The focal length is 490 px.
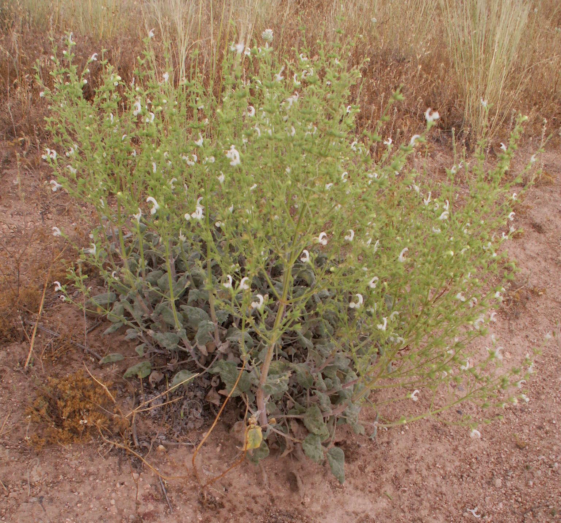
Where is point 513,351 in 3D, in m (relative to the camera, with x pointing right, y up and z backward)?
(1.77, -0.68, -3.68)

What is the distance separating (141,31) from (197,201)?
4726mm

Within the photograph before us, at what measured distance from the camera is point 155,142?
2857 millimetres

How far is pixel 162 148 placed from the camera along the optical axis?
2.43 m

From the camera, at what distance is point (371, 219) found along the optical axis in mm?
2119

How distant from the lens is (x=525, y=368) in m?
2.37

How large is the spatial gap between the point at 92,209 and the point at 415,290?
2848 millimetres

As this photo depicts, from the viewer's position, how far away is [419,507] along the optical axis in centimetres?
267

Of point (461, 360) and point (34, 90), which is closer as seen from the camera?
point (461, 360)

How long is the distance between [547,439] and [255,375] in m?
2.00

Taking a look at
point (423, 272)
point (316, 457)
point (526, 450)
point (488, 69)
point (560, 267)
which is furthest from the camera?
point (488, 69)

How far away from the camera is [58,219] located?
12.7 feet

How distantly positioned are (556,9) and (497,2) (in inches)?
149

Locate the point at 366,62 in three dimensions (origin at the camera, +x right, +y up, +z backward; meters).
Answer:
(1.02, 2.34, -5.70)

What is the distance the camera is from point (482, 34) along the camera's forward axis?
18.7ft

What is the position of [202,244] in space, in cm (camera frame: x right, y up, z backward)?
(-55, 12, -343)

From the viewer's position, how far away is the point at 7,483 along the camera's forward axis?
2264 mm

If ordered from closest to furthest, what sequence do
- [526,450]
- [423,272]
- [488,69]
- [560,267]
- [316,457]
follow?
[423,272], [316,457], [526,450], [560,267], [488,69]

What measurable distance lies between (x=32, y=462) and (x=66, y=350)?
2.21ft

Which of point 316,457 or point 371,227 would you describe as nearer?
point 371,227

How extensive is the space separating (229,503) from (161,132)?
2.06 metres

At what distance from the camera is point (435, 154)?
5426 millimetres
